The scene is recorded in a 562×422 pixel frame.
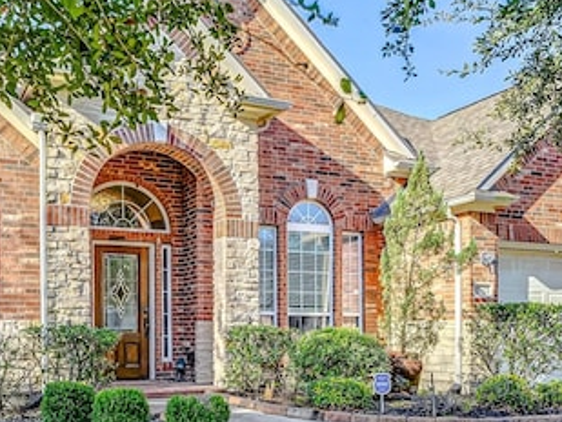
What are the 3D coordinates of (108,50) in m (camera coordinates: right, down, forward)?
(-0.96, -0.89, 3.73)

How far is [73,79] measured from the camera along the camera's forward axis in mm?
3991

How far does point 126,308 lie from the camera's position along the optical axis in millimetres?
11523

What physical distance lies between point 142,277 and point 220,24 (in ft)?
26.8

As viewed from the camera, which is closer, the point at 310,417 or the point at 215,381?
the point at 310,417

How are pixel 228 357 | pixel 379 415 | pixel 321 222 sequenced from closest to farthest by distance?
pixel 379 415 → pixel 228 357 → pixel 321 222

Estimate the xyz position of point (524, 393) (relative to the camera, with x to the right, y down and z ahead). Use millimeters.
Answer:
(3224, 2449, 9072)

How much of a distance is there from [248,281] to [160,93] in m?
6.51

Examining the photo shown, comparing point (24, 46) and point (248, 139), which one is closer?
point (24, 46)

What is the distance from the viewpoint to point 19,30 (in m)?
3.79

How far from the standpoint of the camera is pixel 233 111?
4584 mm

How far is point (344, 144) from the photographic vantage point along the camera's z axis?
13.1 meters

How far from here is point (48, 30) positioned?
153 inches

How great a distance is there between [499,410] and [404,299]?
2649 mm

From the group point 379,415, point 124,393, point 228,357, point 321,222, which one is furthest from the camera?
point 321,222

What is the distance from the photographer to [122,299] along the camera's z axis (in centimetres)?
1150

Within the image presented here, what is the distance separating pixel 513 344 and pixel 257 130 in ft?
17.3

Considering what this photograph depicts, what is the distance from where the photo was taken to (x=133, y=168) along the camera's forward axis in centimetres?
1162

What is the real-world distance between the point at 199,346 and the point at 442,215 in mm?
4547

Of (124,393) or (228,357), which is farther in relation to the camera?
(228,357)

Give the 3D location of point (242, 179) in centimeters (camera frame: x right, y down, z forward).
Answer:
(-63, -50, 1089)

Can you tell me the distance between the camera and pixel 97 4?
3354 mm

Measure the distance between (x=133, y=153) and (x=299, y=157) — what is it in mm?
3024
